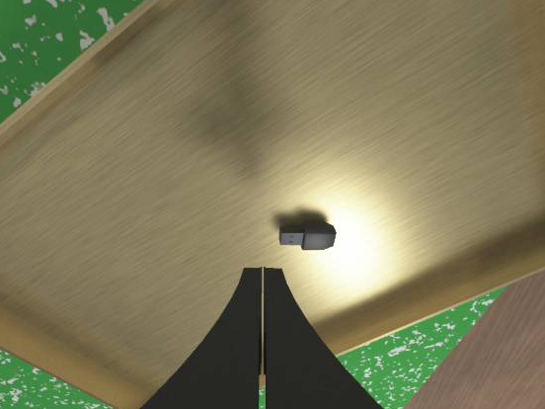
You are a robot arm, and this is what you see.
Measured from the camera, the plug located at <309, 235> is 0.16 m away.
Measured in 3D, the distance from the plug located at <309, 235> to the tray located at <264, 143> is 0.05 m.
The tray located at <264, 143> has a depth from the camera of 0.14 m.
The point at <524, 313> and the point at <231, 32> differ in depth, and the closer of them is the point at <231, 32>.
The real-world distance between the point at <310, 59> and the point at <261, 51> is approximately 0.02 m.
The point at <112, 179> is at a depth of 0.14 m.
